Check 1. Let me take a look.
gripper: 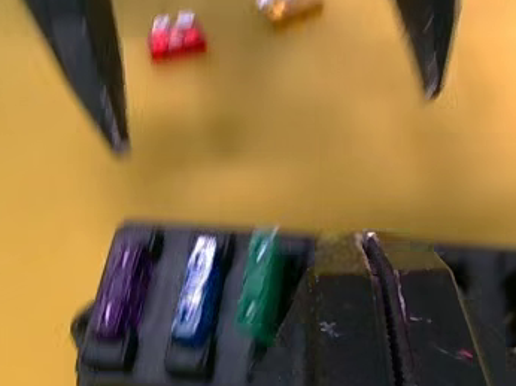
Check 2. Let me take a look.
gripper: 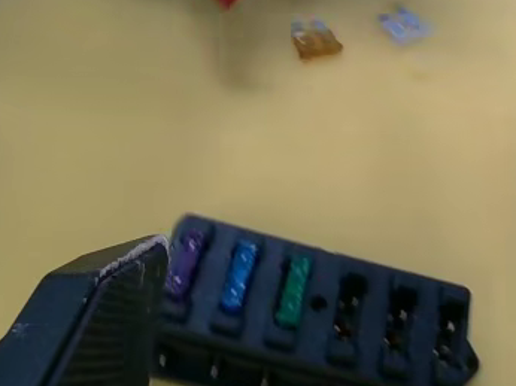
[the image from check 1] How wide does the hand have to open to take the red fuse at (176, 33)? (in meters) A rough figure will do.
0.02 metres
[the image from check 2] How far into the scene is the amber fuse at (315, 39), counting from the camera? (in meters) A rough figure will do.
0.24 metres
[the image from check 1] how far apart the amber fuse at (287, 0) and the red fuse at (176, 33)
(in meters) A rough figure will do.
0.04 metres
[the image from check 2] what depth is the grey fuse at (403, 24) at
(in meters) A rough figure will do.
0.26 metres
